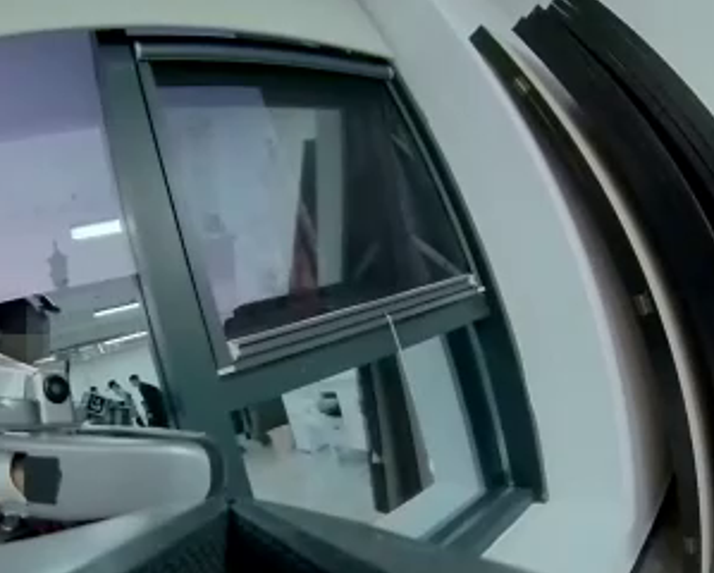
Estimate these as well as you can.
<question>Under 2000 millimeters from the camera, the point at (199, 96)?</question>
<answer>Yes.</answer>
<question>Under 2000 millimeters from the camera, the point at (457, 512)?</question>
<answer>Yes.</answer>
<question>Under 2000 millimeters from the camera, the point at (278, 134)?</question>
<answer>Yes.</answer>
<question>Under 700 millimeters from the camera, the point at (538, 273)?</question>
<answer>No.</answer>
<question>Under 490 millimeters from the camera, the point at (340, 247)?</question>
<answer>No.</answer>
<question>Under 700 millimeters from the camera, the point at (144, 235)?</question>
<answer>Yes.</answer>
